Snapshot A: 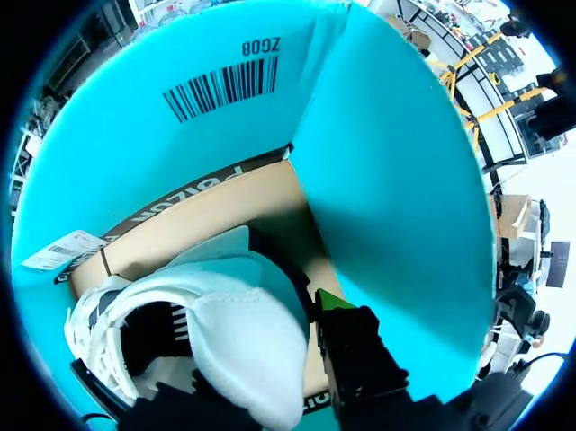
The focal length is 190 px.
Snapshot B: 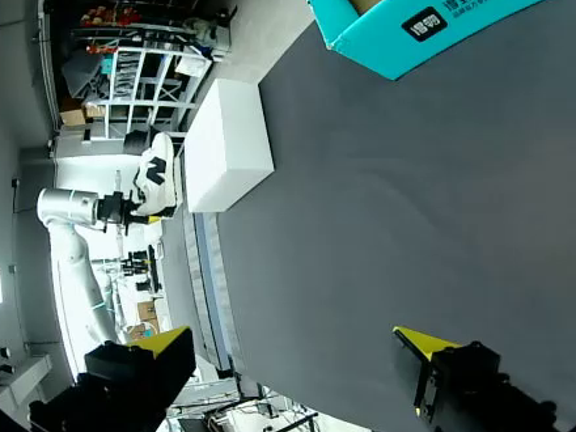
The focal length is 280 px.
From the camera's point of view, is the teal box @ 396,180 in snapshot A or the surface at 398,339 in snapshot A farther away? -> the surface at 398,339 in snapshot A
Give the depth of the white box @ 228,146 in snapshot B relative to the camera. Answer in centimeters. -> 66.7 cm
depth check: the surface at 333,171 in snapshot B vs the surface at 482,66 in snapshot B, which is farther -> the surface at 333,171 in snapshot B
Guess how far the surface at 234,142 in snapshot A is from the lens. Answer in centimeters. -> 9.8 cm
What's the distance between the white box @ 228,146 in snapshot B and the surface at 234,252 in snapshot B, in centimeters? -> 43.4 cm
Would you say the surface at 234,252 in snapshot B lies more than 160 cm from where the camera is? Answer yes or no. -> no
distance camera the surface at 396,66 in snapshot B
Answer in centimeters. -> 37.6 cm
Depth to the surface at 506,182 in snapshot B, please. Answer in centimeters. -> 28.1 cm
